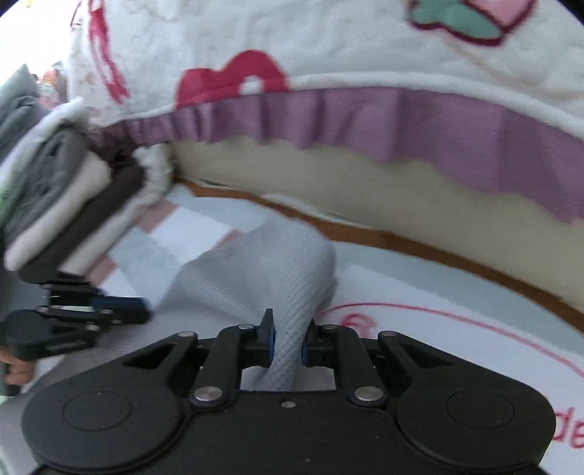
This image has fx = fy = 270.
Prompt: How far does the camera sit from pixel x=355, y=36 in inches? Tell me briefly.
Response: That's 4.1 in.

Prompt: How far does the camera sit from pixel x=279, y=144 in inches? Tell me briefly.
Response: That's 8.1 in.

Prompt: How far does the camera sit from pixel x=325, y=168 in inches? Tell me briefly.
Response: That's 8.0 in.

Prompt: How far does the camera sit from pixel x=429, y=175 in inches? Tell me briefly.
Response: That's 6.0 in.

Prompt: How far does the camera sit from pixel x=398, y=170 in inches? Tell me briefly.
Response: That's 6.5 in.

